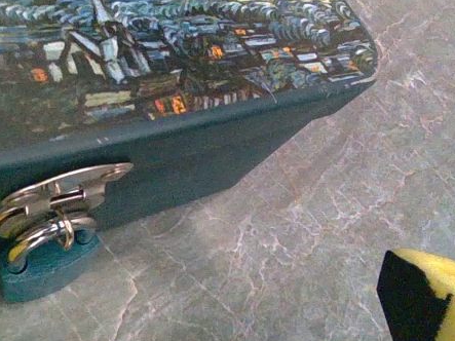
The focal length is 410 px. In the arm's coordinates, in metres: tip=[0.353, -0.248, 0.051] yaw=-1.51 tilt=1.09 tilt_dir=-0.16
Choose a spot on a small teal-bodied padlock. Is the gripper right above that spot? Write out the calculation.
Small teal-bodied padlock: pixel (48, 267)
Spot straight below the gripper: (132, 301)
Error right in the image: about -0.028 m
Error up in the image: about 0.002 m
Image right, in the arm's axes = (cos(yaw), sin(yaw)) = (cos(-1.51), sin(-1.51)) = (0.061, -0.998)
Image up, in the arm's axes = (-sin(yaw), cos(yaw)) = (0.998, 0.061)
Move = error right * image right + error up * image up = -0.028 * (0.061, -0.998) + 0.002 * (0.998, 0.061) = (0.000, 0.028) m
Target = tip + move = (0.353, -0.248) + (0.000, 0.028) = (0.353, -0.220) m
Length of the move = sqrt(0.000^2 + 0.028^2) = 0.028 m
Lined up (within 0.02 m)? 0.028 >= 0.02, so no
